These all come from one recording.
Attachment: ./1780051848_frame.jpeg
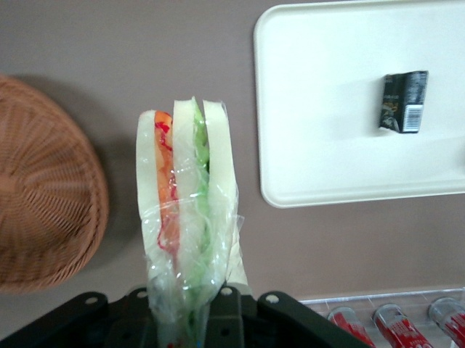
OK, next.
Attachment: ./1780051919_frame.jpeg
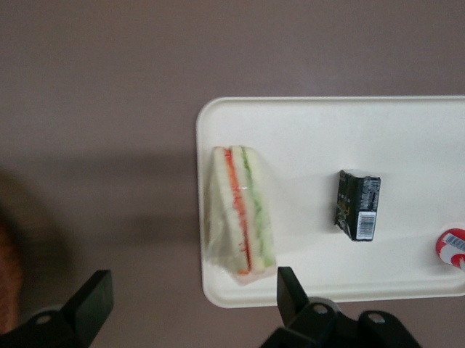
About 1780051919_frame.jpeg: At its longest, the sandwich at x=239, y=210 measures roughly 18.0 cm.
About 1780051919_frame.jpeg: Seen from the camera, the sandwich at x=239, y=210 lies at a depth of 29.2 cm.
